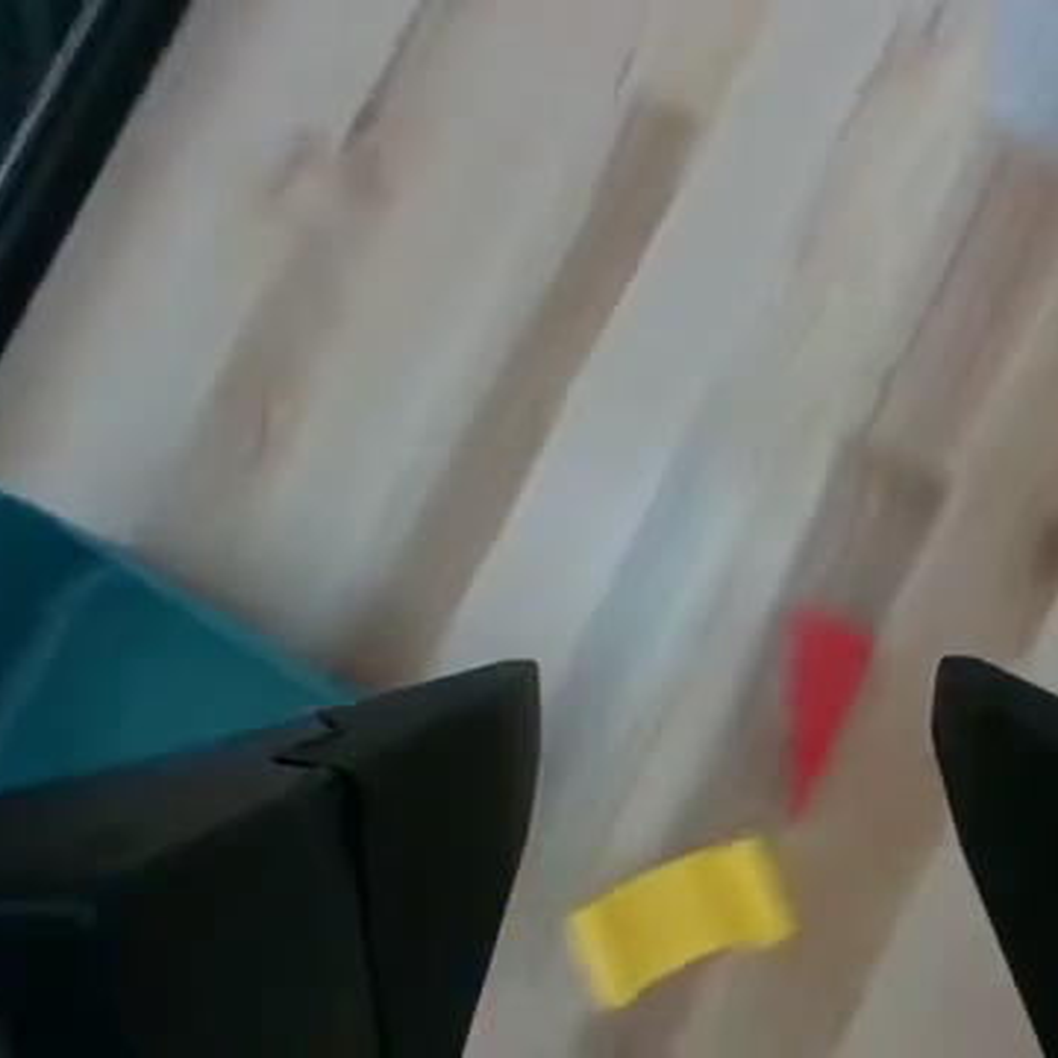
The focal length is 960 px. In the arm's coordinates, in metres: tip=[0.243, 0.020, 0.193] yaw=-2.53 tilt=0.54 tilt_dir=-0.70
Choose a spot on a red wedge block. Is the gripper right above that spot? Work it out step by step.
Red wedge block: at (830, 648)
Going straight down, the gripper lands at: (779, 706)
Offset right in the picture ~ 0.017 m
Offset up in the picture ~ 0.019 m
Picture right, in the arm's axes = (cos(yaw), sin(yaw)) = (cos(-2.53), sin(-2.53)) = (-0.819, -0.574)
Picture up, in the arm's axes = (-sin(yaw), cos(yaw)) = (0.574, -0.819)
Move = offset right * picture right + offset up * picture up = 0.017 * (-0.819, -0.574) + 0.019 * (0.574, -0.819) = (-0.003, -0.025) m
Goal = tip + move = (0.243, 0.020) + (-0.003, -0.025) = (0.240, -0.005) m
Distance to move = sqrt((-0.003)**2 + (-0.025)**2) = 0.025 m
Lined up (within 0.02 m)? 0.025 >= 0.02, so no
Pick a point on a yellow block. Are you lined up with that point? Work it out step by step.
Yellow block: at (706, 906)
Going straight down, the gripper lands at: (779, 706)
Offset right in the picture ~ -0.023 m
Offset up in the picture ~ -0.059 m
Picture right, in the arm's axes = (cos(yaw), sin(yaw)) = (cos(-2.53), sin(-2.53)) = (-0.819, -0.574)
Picture up, in the arm's axes = (-sin(yaw), cos(yaw)) = (0.574, -0.819)
Move = offset right * picture right + offset up * picture up = -0.023 * (-0.819, -0.574) + (-0.059) * (0.574, -0.819) = (-0.015, 0.062) m
Goal = tip + move = (0.243, 0.020) + (-0.015, 0.062) = (0.228, 0.082) m
Distance to move = sqrt((-0.015)**2 + 0.062**2) = 0.064 m
Lined up (within 0.02 m)? 0.064 >= 0.02, so no
